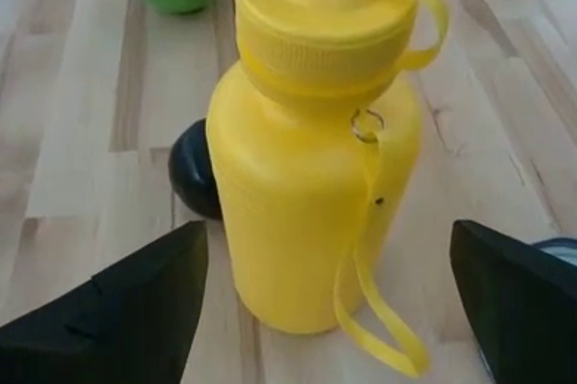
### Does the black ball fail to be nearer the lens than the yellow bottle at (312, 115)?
yes

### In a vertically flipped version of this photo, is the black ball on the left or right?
left

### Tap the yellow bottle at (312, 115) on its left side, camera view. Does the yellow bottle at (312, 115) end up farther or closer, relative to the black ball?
farther

